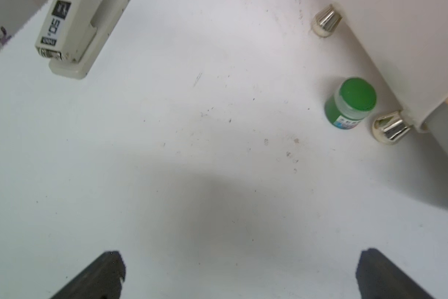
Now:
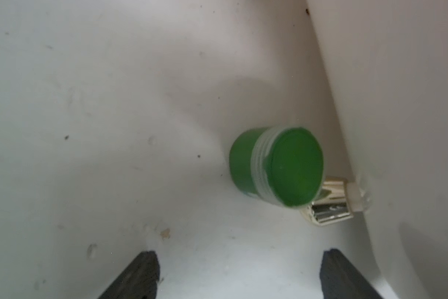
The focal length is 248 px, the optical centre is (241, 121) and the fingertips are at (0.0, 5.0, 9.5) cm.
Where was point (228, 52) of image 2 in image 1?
[317, 65]
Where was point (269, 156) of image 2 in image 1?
[341, 90]
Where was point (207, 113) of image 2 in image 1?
[310, 91]
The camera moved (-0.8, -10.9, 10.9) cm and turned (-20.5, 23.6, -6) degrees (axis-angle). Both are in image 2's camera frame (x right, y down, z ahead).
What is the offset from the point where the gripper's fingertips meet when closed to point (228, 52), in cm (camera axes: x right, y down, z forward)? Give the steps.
Same point in image 1: (317, 65)
Lens distortion: small
With the camera's turn undone = (317, 65) rotated by (20.5, -23.6, 6) degrees = (226, -33)
Shift in y = -33 - 52 = -85 px
Pixels from centre = -33 - 121 = -154 px
Depth = (focal length * move down - pixels from centre * move ahead) / shift = (248 * (-10.9) - (-154) * 10.9) / (-85) = (-2703.2 - (-1678.6)) / (-85) = -1024.6 / (-85) = 12.1 cm
Right of the camera ~ -0.7 cm
Down from the camera ~ -3.1 cm
From the fingertips = (right, down, depth) - fingertips = (-0.7, -3.1, 12.1) - (0.0, 5.0, 9.5) = (-0.7, -8.1, 2.6) cm
Would closing now pinch that exact spot? no
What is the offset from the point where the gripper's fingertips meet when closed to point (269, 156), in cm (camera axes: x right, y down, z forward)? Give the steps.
Same point in image 1: (341, 90)
Lens distortion: small
With the camera's turn undone = (341, 90) rotated by (20.5, -23.6, 6) degrees = (245, 3)
Shift in y = 3 - 156 = -153 px
Pixels from centre = 3 - 121 = -118 px
Depth = (focal length * move down - pixels from centre * move ahead) / shift = (248 * (-10.9) - (-118) * 10.9) / (-153) = (-2703.2 - (-1286.2)) / (-153) = -1417 / (-153) = 9.3 cm
Right of the camera = (x - centre x) * depth / focal length = (269 - 241) * 9.3 / 248 = 1.1 cm
Down from the camera = (y - centre y) * depth / focal length = (156 - 121) * 9.3 / 248 = 1.3 cm
From the fingertips = (right, down, depth) - fingertips = (1.1, 1.3, 9.3) - (0.0, 5.0, 9.5) = (1.1, -3.7, -0.2) cm
Would closing now pinch that exact spot? no
